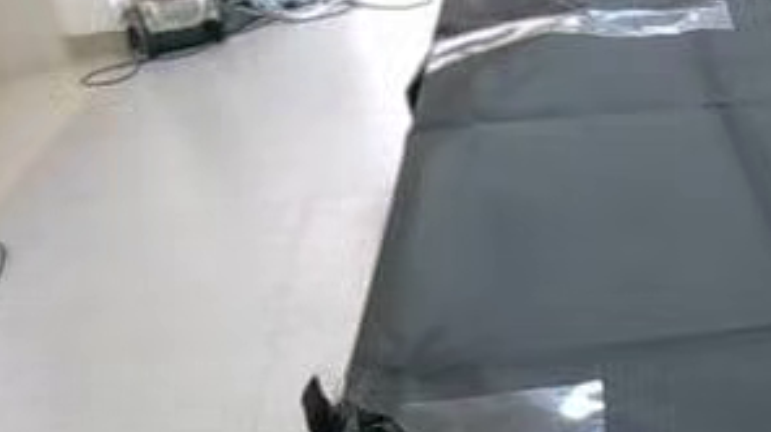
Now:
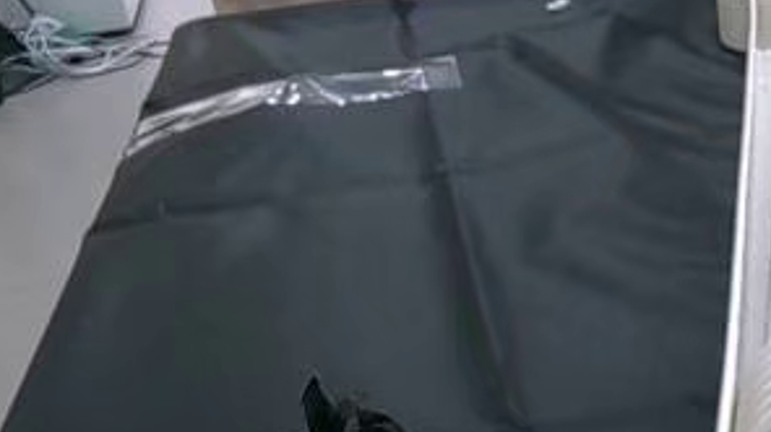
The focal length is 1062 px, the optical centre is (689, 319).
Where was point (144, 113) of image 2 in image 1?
[438, 36]
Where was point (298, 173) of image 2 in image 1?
[590, 94]
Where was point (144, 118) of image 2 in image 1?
[439, 41]
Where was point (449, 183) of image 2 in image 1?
[733, 112]
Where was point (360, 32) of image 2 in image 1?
out of view
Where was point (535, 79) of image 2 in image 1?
out of view
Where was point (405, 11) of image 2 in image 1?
out of view
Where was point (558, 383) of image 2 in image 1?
out of view
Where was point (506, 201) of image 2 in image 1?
out of view
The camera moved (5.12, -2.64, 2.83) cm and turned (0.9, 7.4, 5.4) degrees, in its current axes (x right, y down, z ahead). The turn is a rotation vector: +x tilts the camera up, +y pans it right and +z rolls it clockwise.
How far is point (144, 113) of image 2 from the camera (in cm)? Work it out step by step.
Same point in image 1: (438, 36)
Lens distortion: small
Without the rotation = (438, 36) rotated by (-0.9, -7.4, -5.4) degrees = (263, 75)
Disparity in x = 263 - 144 = 119 px
Pixels from centre = 263 - 689 = -426 px
Depth = (focal length * move right - pixels from centre * move ahead) / disparity = (1062 * 5.12 - (-426) * 2.83) / 119 = (5437.44 - (-1205.58)) / 119 = 6643.02 / 119 = 55.8 cm
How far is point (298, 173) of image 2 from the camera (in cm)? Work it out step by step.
Same point in image 1: (590, 94)
Lens distortion: small
Without the rotation = (590, 94) rotated by (-0.9, -7.4, -5.4) degrees = (429, 124)
Disparity in x = 429 - 298 = 131 px
Pixels from centre = 429 - 689 = -260 px
Depth = (focal length * move right - pixels from centre * move ahead) / disparity = (1062 * 5.12 - (-260) * 2.83) / 131 = (5437.44 - (-735.8)) / 131 = 6173.24 / 131 = 47.1 cm
